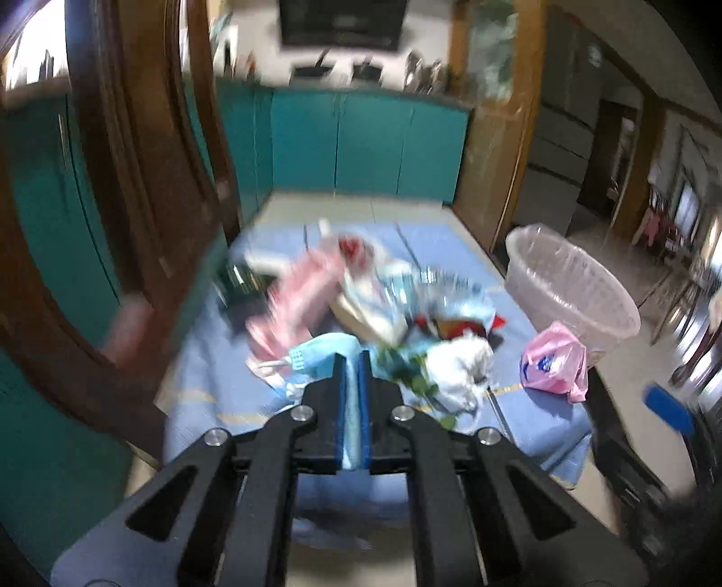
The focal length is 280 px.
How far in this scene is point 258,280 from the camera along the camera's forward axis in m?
0.294

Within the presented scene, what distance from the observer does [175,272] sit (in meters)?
0.210

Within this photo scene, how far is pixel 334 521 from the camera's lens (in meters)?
0.169

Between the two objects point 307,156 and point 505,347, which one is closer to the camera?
point 505,347

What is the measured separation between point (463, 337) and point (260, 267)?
0.240m

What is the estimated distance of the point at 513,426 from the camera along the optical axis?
19.9 cm

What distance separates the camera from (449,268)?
401 millimetres

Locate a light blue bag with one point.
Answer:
(352, 434)

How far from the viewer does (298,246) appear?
17.08 inches

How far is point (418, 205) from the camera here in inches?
73.40

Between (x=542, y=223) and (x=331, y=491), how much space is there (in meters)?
2.254

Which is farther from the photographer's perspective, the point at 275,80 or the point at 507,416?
the point at 275,80

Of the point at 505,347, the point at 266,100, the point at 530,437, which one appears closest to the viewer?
the point at 530,437

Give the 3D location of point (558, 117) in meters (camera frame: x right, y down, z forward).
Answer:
(1.420, -1.185, 1.195)

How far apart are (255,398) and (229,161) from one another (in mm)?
354

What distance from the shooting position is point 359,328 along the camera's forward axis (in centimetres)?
27.6

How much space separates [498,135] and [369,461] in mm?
1657

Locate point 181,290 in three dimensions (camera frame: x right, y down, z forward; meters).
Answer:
(-0.151, -0.001, 0.216)
